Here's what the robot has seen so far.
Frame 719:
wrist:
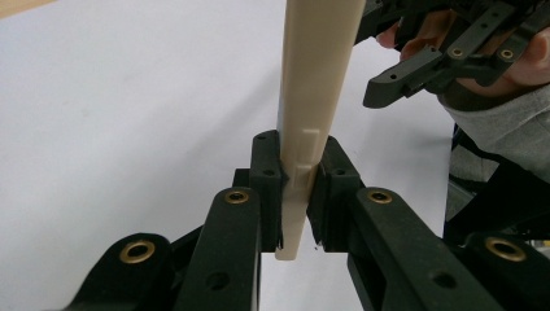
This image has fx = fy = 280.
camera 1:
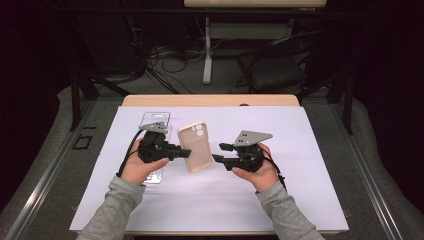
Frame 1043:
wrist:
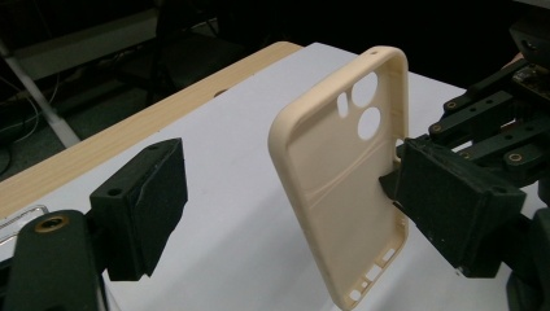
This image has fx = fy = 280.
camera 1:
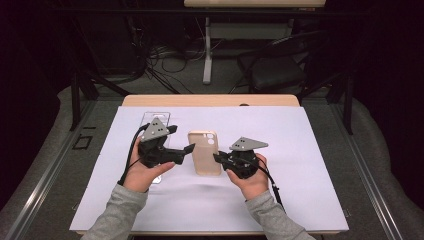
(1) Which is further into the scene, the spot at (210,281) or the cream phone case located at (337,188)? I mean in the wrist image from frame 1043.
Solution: the spot at (210,281)
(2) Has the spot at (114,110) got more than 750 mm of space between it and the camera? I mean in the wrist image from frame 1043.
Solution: yes
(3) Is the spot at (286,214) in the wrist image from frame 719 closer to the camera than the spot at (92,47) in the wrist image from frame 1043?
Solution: yes
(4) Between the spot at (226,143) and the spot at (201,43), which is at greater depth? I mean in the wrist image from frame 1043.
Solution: the spot at (201,43)
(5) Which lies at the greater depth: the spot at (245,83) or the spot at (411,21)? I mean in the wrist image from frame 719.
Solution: the spot at (245,83)
